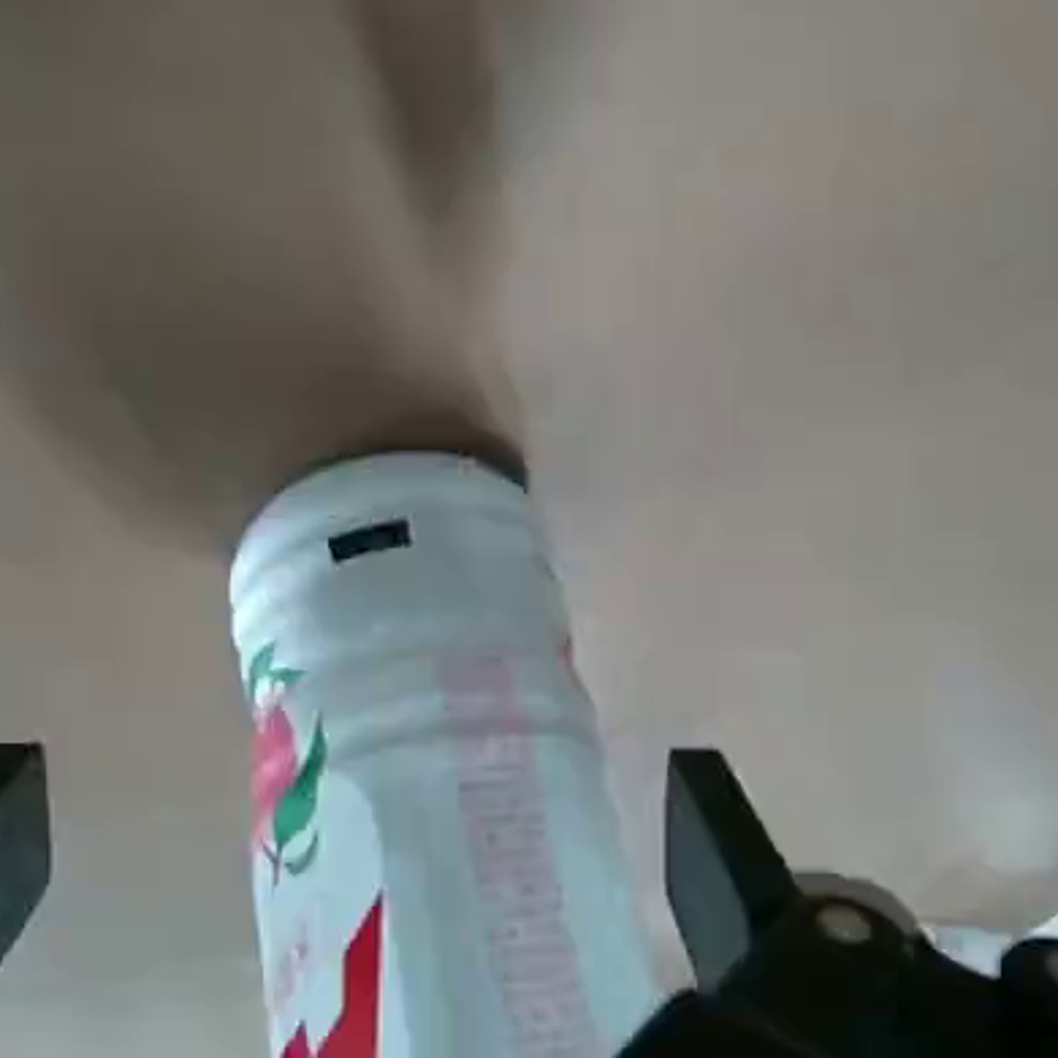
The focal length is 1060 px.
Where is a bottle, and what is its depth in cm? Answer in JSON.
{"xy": [432, 785], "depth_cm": 15.8}
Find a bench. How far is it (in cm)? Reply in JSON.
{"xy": [958, 383], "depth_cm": 21.3}
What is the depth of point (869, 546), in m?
0.263
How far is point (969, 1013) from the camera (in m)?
0.091
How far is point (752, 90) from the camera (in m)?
0.146
